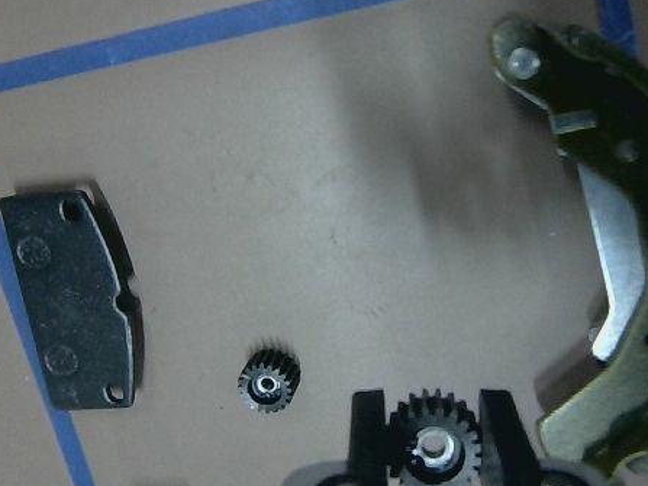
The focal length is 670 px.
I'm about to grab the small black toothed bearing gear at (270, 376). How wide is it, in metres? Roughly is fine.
0.02 meters
